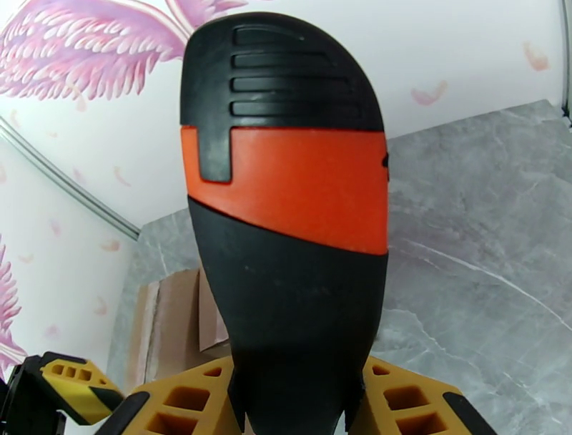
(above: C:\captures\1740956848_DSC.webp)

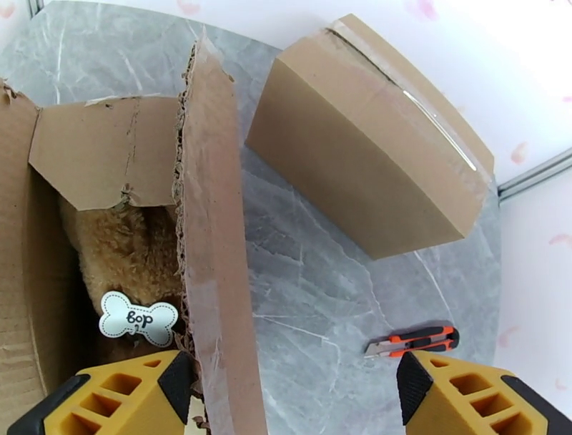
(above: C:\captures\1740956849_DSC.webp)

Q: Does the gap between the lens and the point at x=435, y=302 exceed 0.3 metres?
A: yes
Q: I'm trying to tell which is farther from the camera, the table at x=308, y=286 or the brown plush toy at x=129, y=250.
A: Comparing the table at x=308, y=286 with the brown plush toy at x=129, y=250, the object at greater depth is the table.
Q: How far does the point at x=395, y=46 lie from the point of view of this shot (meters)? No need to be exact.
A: In this image, the depth of the point at x=395, y=46 is roughly 0.39 metres.
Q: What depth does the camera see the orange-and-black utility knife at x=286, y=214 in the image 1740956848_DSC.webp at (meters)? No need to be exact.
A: Looking through the camera, the orange-and-black utility knife at x=286, y=214 in the image 1740956848_DSC.webp is about 0.05 metres away.
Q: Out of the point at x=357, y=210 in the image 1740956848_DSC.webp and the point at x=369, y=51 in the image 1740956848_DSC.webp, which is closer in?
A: Depth-wise, of the point at x=357, y=210 in the image 1740956848_DSC.webp and the point at x=369, y=51 in the image 1740956848_DSC.webp, the nearer is the point at x=357, y=210 in the image 1740956848_DSC.webp.
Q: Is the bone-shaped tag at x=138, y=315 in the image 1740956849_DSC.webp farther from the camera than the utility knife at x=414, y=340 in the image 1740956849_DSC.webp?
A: no
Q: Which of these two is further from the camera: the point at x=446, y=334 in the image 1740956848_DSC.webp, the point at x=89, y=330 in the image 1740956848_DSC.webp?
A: Seen from the camera, of the point at x=446, y=334 in the image 1740956848_DSC.webp and the point at x=89, y=330 in the image 1740956848_DSC.webp the further one is the point at x=89, y=330 in the image 1740956848_DSC.webp.
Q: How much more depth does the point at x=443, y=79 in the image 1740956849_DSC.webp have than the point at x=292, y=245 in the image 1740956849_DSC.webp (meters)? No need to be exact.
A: How much farther the point at x=443, y=79 in the image 1740956849_DSC.webp is than the point at x=292, y=245 in the image 1740956849_DSC.webp from the camera: 0.07 metres.
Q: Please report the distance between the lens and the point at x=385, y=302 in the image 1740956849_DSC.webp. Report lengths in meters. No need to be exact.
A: The estimated depth of the point at x=385, y=302 in the image 1740956849_DSC.webp from the camera is 0.38 metres.
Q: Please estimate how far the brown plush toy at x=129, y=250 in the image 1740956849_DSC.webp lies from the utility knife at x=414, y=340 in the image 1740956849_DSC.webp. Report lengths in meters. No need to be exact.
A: The distance separating the brown plush toy at x=129, y=250 in the image 1740956849_DSC.webp and the utility knife at x=414, y=340 in the image 1740956849_DSC.webp is roughly 0.37 metres.
